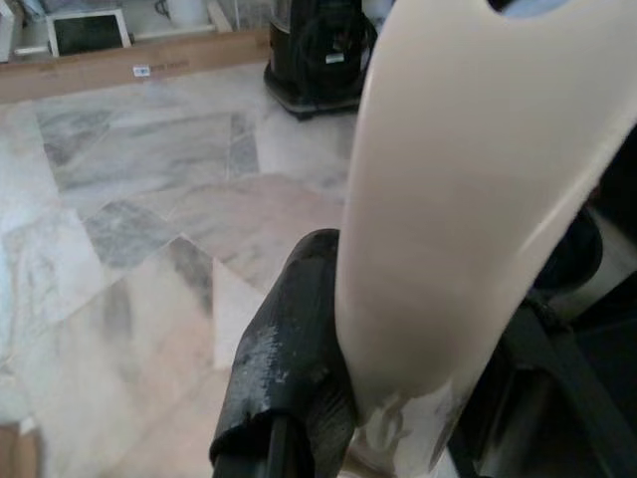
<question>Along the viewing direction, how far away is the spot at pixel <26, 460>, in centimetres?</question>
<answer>The depth is 65.5 centimetres.</answer>
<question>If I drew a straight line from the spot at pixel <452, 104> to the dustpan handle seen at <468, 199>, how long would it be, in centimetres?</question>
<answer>The distance is about 1.6 centimetres.</answer>
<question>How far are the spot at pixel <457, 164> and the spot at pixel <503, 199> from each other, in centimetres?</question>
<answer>Approximately 0.9 centimetres.</answer>
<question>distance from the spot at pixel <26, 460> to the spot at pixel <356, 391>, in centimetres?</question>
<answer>About 83.3 centimetres apart.</answer>
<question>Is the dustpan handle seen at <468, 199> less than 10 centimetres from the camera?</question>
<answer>yes</answer>
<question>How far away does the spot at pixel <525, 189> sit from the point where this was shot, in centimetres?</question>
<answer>Around 6.3 centimetres.</answer>
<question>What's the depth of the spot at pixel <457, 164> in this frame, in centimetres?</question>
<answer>6.5 centimetres or so.</answer>
